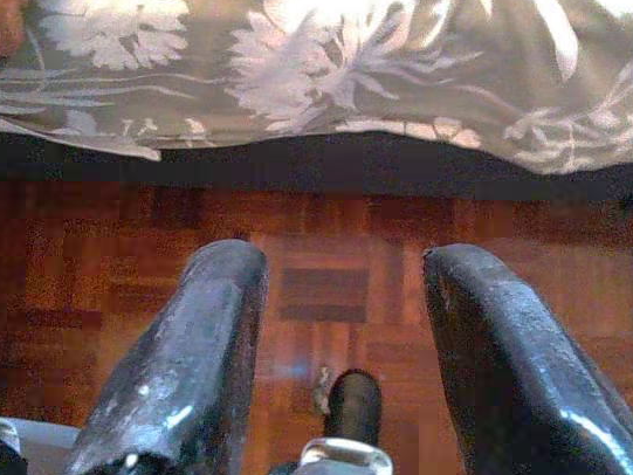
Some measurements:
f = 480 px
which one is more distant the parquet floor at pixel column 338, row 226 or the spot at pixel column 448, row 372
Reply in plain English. Depth comparison of the parquet floor at pixel column 338, row 226 and the spot at pixel column 448, row 372: the farther is the parquet floor at pixel column 338, row 226.
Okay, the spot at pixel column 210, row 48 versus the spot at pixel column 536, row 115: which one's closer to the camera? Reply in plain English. Comparing how far the spot at pixel column 210, row 48 and the spot at pixel column 536, row 115 are from the camera, the nearer is the spot at pixel column 210, row 48.
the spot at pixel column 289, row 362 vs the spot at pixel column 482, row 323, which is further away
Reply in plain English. Of the spot at pixel column 289, row 362 and the spot at pixel column 482, row 323, the one farther from the camera is the spot at pixel column 289, row 362.
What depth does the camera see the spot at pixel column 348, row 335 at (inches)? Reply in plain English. Looking through the camera, the spot at pixel column 348, row 335 is about 27.4 in away.
